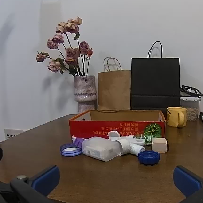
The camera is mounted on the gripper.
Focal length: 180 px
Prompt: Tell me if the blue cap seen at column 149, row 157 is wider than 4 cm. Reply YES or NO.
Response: YES

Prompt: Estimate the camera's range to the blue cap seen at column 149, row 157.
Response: 41.4 cm

